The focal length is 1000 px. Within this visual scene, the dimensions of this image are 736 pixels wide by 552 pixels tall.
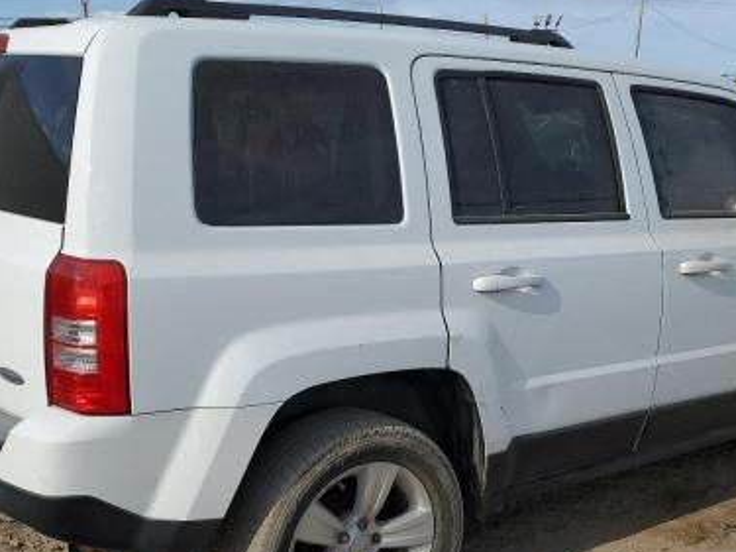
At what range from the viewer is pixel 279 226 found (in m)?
2.75

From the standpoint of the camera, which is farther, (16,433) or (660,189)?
(660,189)

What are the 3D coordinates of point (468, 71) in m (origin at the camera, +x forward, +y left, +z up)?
(3.20, -0.32, 0.65)

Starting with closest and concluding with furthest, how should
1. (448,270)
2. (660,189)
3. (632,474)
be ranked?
(448,270) → (660,189) → (632,474)

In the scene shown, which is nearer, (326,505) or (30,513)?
(30,513)

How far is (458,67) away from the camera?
3.18 metres

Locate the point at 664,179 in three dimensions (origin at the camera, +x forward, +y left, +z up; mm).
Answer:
(3685, -1100, 357)

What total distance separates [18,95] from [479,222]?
4.60 feet

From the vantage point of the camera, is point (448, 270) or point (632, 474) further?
point (632, 474)

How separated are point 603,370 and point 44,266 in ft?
6.20

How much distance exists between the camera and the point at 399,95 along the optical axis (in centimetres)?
302

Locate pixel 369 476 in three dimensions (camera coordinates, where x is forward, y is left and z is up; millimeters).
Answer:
(2963, -6, -600)

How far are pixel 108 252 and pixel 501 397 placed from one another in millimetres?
1334

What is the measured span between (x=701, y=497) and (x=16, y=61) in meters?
3.30

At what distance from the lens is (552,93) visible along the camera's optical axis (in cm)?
345

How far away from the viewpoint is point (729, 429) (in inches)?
160

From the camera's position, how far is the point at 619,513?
416 centimetres

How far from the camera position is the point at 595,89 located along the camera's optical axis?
140 inches

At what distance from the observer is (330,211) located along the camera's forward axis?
2.86m

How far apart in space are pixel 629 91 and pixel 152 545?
2300 millimetres

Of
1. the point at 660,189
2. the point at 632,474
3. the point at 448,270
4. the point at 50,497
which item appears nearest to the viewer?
the point at 50,497

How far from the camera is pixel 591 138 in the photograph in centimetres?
352

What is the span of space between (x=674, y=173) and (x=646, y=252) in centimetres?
41
